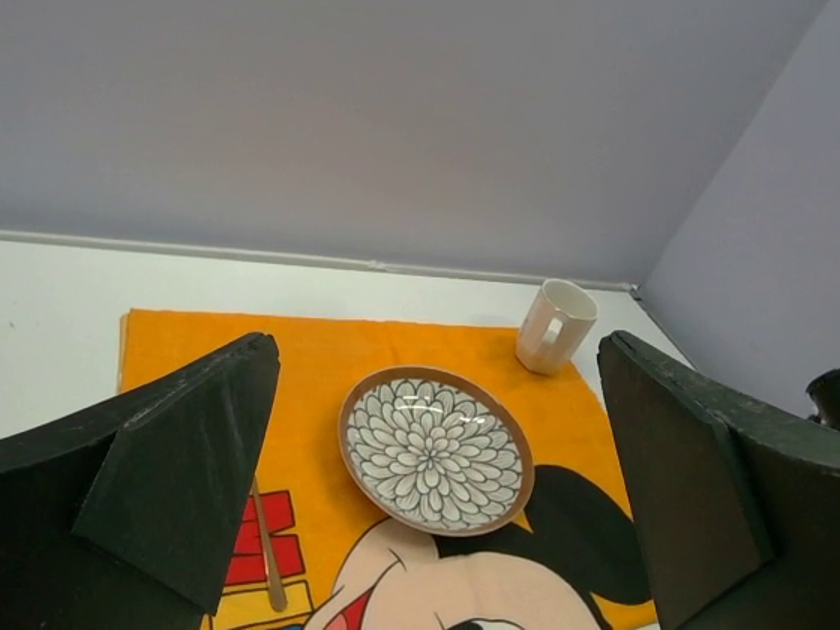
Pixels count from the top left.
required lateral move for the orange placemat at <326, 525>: Left.
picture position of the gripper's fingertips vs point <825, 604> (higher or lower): Higher.
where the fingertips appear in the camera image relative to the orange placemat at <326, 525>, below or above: Above.
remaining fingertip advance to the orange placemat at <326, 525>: 6.9 cm.
